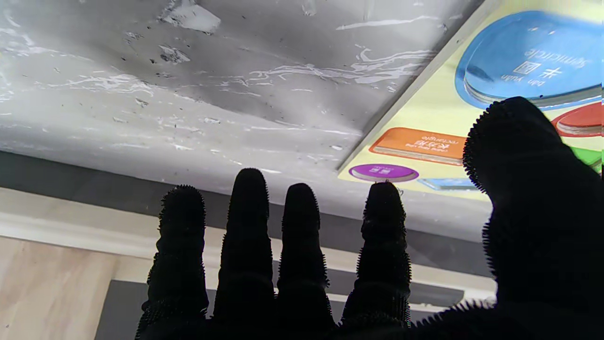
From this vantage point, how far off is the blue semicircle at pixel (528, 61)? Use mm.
Approx. 78 mm

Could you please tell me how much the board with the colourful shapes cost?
Sorry, the photo can't tell me.

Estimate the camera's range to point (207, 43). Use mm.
Approx. 90 mm

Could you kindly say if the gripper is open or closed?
The gripper is open, with its black fingers spread apart.

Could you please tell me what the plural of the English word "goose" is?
The plural of "goose" is "geese".

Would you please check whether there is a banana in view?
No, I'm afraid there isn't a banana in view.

